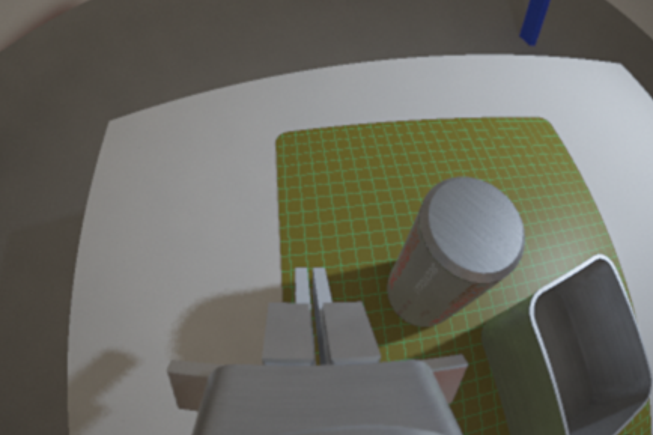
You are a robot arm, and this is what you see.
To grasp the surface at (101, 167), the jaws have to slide left.
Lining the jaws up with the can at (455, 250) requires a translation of 7.3 cm right and 2.1 cm up.
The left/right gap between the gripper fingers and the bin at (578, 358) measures 25.9 cm right.
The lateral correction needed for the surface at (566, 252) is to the right.
